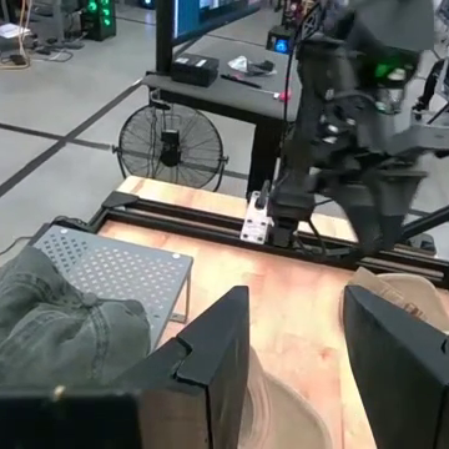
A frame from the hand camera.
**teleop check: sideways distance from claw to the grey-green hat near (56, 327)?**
20 cm to the left

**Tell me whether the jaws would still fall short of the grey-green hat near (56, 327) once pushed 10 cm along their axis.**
yes

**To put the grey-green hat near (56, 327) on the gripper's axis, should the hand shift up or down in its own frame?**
down

